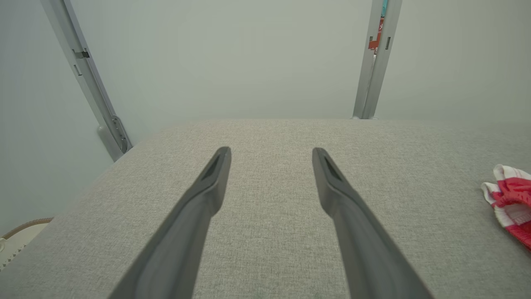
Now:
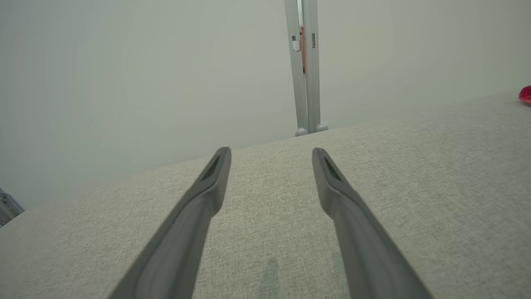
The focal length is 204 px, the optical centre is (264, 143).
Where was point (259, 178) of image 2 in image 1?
[334, 136]
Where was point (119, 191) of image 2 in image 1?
[236, 127]
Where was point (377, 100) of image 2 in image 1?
[431, 107]
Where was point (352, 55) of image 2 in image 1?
[420, 62]
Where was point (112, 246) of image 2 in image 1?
[248, 152]
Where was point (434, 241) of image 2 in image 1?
[442, 184]
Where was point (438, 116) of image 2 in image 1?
[477, 127]
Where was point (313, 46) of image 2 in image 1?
[386, 48]
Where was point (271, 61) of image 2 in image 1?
[346, 54]
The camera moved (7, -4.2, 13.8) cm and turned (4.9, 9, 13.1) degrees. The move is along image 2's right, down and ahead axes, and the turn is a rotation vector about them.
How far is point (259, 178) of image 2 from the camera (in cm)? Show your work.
Match in image 1: (334, 136)
Lens distortion: small
Without the rotation = (334, 136) rotated by (-4.9, -9, -13.1) degrees = (299, 142)
Shift in x = 299 - 259 = 40 px
Pixels from centre = 299 - 264 = 35 px
Depth = (focal length * move right - pixels from centre * move ahead) / shift = (204 * 7 - 35 * 13.8) / 40 = (1428 - 483) / 40 = 945 / 40 = 23.6 cm
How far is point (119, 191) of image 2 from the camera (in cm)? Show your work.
Match in image 1: (236, 127)
Lens distortion: small
Without the rotation = (236, 127) rotated by (-4.9, -9, -13.1) degrees = (202, 155)
Shift in x = 202 - 119 = 83 px
Pixels from centre = 202 - 264 = -62 px
Depth = (focal length * move right - pixels from centre * move ahead) / shift = (204 * 7 - (-62) * 13.8) / 83 = (1428 - (-855.6)) / 83 = 2283.6 / 83 = 27.5 cm
